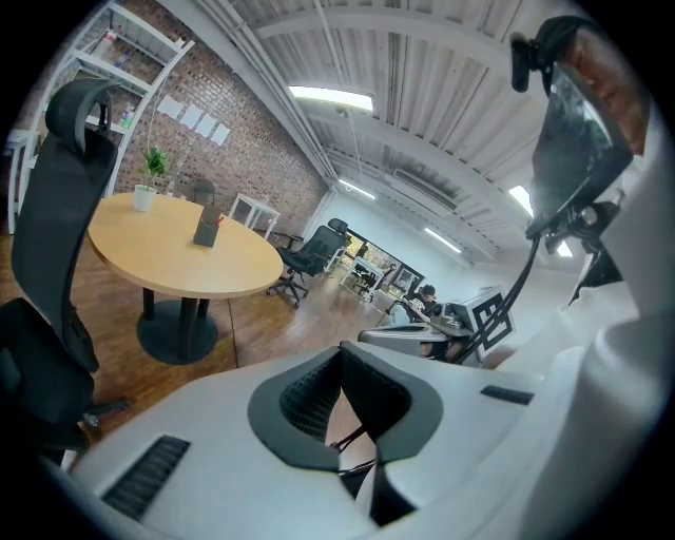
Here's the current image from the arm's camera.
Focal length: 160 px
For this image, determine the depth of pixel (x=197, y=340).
79 cm
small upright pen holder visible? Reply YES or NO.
YES
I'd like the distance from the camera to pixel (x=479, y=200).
219 cm
